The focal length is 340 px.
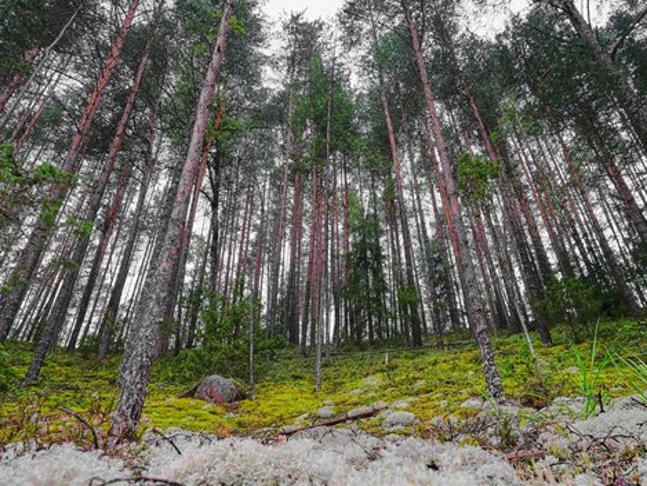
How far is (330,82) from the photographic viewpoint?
544 inches

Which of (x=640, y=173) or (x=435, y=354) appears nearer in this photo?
(x=435, y=354)

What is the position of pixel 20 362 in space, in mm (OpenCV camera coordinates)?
(-10432, 4101, 11745)

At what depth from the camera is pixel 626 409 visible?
2.08 m

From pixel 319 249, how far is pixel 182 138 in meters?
6.05

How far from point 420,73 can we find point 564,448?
8.17m

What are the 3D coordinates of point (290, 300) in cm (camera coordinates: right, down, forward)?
(-199, 343, 2060)

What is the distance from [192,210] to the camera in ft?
39.0

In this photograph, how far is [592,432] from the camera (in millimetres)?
1891

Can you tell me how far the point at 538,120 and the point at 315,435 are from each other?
17467 millimetres

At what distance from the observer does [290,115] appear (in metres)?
14.0

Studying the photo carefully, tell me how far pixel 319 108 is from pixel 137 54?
6561 mm

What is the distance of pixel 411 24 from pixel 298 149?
25.7 ft

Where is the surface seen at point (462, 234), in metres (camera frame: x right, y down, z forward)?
(2.35, -0.15, 5.82)

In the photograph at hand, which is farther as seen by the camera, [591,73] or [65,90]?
[65,90]

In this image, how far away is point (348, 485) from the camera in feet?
3.80

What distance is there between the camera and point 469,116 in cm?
1451

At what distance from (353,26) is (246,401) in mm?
13105

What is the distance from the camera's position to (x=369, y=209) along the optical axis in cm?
2171

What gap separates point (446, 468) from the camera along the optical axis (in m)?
1.48

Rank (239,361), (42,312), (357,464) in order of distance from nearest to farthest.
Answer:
(357,464)
(239,361)
(42,312)

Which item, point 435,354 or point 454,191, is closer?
point 454,191

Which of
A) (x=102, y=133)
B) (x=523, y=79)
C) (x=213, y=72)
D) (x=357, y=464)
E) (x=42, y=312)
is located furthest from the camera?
(x=42, y=312)
